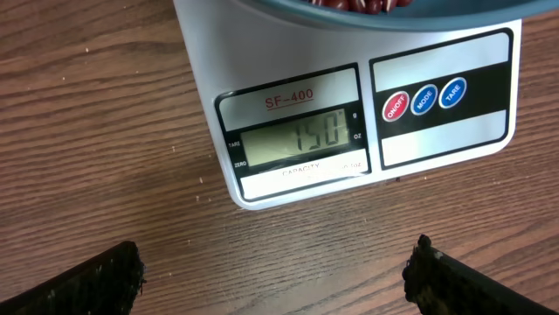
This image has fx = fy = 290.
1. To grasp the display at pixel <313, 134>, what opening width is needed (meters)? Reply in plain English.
Measured across, the display at pixel <313, 134> comes to 0.018 m.
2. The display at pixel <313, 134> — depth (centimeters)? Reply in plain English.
Seen from the camera, the display at pixel <313, 134> lies at a depth of 14.0 cm.
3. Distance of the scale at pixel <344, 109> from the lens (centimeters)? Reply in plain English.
The scale at pixel <344, 109> is at a depth of 13.7 cm.
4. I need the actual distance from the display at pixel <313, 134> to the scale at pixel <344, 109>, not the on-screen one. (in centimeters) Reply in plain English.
The actual distance between the display at pixel <313, 134> and the scale at pixel <344, 109> is close to 1.9 cm.
